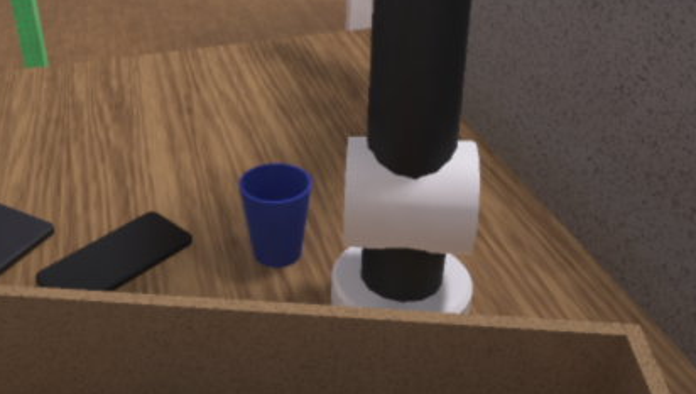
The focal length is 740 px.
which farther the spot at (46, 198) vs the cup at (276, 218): the spot at (46, 198)
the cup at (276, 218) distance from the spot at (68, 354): 32.3 cm
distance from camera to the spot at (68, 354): 39.7 cm
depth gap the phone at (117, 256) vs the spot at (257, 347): 34.5 cm
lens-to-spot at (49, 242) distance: 76.0 cm
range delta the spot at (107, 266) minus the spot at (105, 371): 31.7 cm
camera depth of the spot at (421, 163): 59.0 cm
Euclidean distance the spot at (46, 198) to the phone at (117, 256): 16.1 cm
